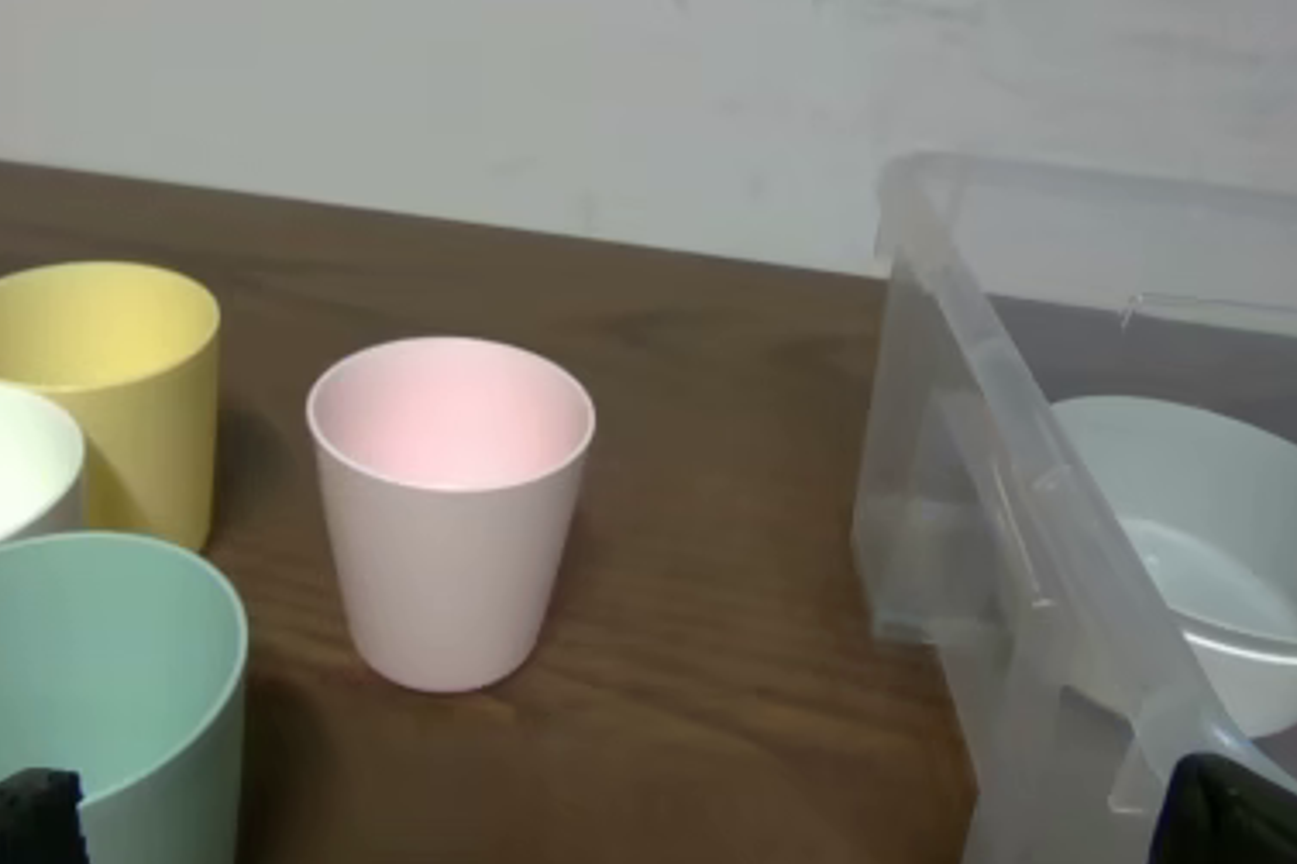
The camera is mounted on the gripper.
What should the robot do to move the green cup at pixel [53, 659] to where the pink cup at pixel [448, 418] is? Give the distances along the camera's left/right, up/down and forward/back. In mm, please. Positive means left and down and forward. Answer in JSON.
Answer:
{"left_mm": -79, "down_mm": -56, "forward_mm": 88}
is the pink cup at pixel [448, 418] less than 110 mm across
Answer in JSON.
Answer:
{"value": true}
